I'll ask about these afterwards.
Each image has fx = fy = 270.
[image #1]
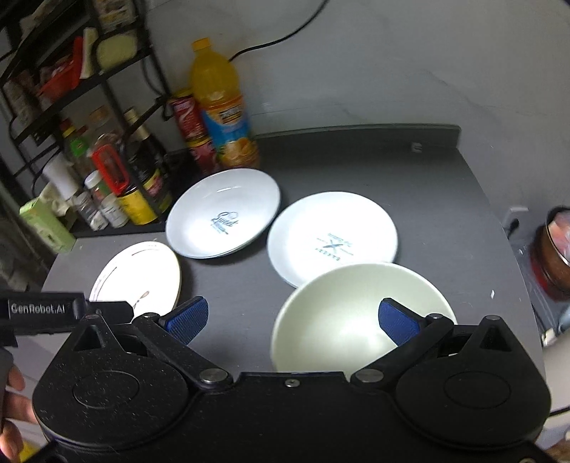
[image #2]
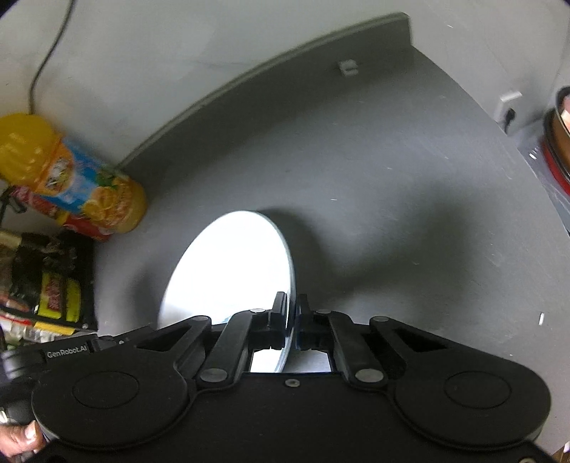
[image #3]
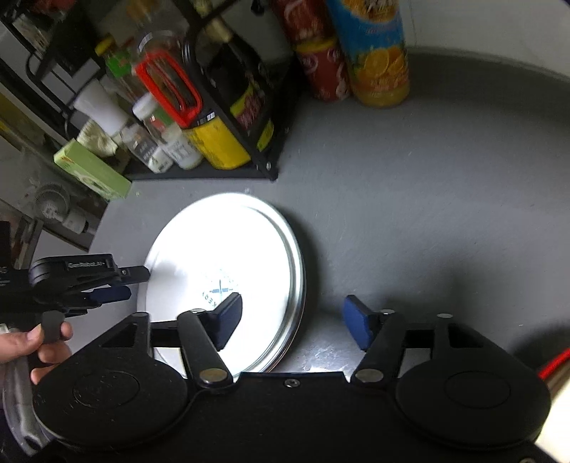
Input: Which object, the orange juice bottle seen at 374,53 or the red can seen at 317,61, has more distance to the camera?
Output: red can
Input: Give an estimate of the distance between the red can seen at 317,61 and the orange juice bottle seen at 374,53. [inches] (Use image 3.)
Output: 3.2
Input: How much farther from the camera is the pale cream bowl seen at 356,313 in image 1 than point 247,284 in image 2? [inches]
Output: 2.7
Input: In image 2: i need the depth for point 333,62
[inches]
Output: 10.9
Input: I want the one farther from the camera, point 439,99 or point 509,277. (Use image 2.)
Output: point 439,99
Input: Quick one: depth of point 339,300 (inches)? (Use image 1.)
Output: 9.8
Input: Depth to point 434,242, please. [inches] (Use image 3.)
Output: 8.8
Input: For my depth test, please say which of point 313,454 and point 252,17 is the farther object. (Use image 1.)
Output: point 252,17
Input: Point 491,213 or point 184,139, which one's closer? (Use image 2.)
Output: point 491,213
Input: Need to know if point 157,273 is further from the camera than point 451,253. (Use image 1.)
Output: Yep
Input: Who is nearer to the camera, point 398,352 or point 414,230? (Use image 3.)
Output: point 398,352
